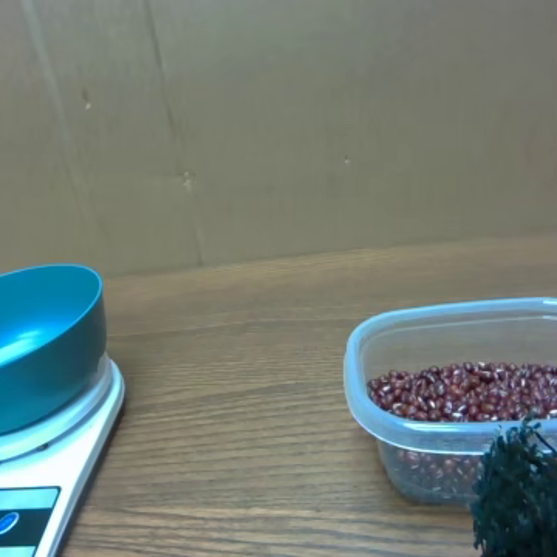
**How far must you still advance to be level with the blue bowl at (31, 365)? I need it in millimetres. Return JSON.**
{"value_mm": 195}

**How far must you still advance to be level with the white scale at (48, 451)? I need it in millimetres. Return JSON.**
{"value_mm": 193}

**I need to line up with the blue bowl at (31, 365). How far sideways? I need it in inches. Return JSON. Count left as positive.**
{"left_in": 5.3}

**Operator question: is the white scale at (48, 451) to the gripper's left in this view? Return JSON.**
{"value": true}

